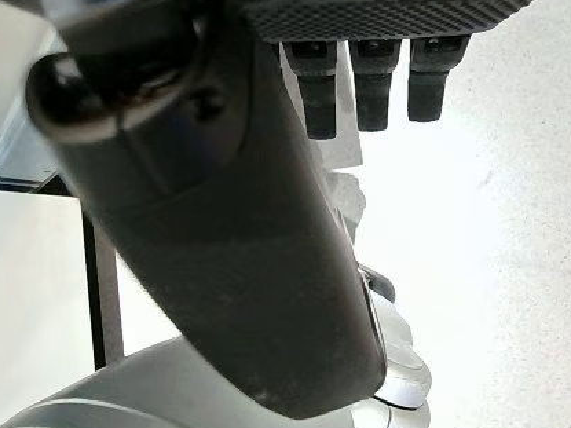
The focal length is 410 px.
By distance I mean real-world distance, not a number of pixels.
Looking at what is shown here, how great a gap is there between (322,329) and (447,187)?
575 millimetres

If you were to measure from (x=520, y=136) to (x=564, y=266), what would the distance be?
19.7 centimetres

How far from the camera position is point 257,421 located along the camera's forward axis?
4.81 inches

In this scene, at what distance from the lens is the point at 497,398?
22.05 inches

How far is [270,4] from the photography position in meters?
0.061

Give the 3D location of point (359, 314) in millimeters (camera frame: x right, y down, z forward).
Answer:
(16, 21, 86)

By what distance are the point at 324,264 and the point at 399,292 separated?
1.879 feet

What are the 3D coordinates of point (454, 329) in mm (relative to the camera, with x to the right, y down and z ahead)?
(246, 168, 583)

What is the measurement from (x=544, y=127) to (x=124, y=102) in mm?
662

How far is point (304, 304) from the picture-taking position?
7.6 centimetres

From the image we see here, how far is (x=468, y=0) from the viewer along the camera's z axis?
0.061 metres

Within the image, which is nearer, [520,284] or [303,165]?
[303,165]

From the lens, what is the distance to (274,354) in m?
0.083

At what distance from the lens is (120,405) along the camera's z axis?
0.365ft

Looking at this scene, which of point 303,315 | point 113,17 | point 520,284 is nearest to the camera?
point 113,17

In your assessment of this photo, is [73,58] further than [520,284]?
No

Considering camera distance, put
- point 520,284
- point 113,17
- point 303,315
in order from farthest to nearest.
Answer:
point 520,284
point 303,315
point 113,17

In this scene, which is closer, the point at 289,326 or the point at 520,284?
the point at 289,326

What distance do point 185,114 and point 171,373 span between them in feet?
0.306

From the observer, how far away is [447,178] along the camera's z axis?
60.3cm

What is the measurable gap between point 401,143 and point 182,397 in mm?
575

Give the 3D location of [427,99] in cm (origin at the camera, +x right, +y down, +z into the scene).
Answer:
(5.1, -4.1, 14.5)

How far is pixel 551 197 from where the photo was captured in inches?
21.95
